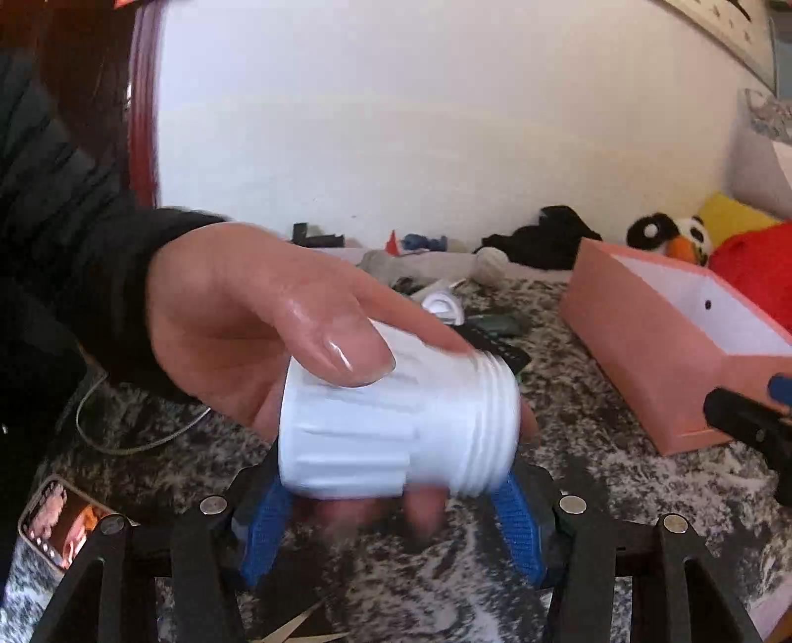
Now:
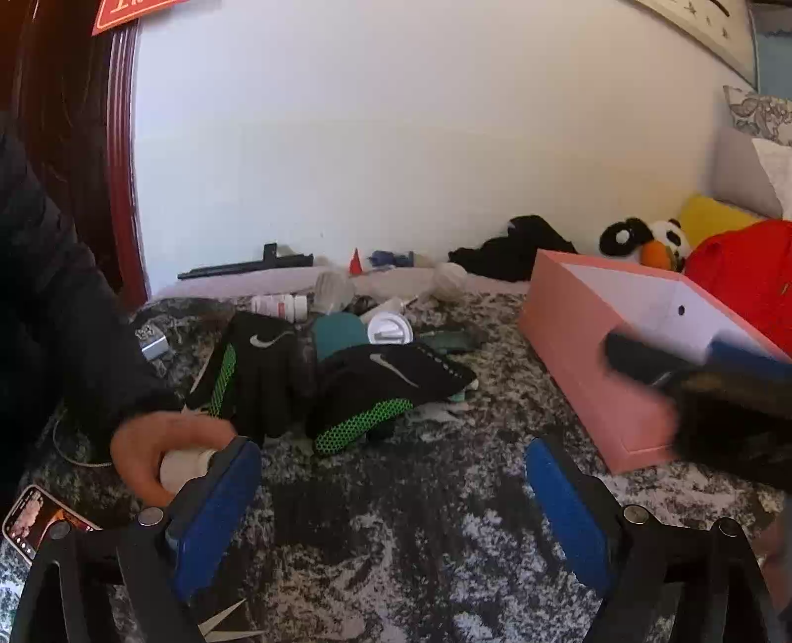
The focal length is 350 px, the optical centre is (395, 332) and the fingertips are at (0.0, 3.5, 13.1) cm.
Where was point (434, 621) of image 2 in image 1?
[524, 603]
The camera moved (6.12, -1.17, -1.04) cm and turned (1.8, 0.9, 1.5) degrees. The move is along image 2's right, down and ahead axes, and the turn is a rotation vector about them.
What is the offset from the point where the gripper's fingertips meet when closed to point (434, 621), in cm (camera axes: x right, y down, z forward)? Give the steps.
Match in image 1: (524, 603)
Lens distortion: too large to triangulate
Estimated depth ≈ 17.6 cm
Right of the camera ≈ 2.6 cm
Down from the camera ≈ 19.6 cm
Offset = (right, down, depth) - fingertips = (2.6, 19.6, 17.6) - (0.0, 3.5, 13.1) = (2.6, 16.1, 4.5) cm
Would closing now pinch that exact spot? no
